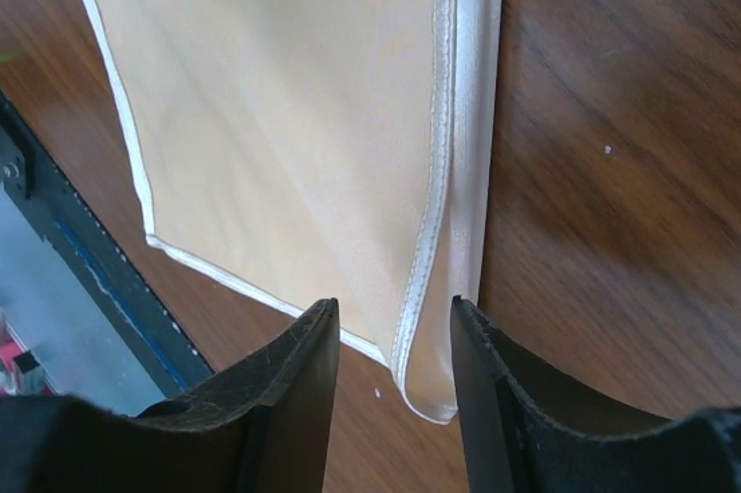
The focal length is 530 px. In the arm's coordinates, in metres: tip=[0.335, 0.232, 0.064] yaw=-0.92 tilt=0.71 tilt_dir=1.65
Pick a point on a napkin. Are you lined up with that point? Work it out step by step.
Napkin: pixel (280, 90)
Spot straight below the gripper: (472, 244)
Offset right in the picture ≈ -0.094 m
Offset up in the picture ≈ 0.038 m
Picture right, in the arm's axes = (cos(yaw), sin(yaw)) = (cos(-0.92), sin(-0.92)) = (0.606, -0.796)
Picture up, in the arm's axes = (-sin(yaw), cos(yaw)) = (0.796, 0.606)
Move = offset right * picture right + offset up * picture up = -0.094 * (0.606, -0.796) + 0.038 * (0.796, 0.606) = (-0.027, 0.098) m
Target = tip + move = (0.335, 0.232) + (-0.027, 0.098) = (0.308, 0.330) m
Length of the move = sqrt((-0.027)^2 + 0.098^2) = 0.102 m
Lined up (within 0.02 m)? 0.102 >= 0.02, so no
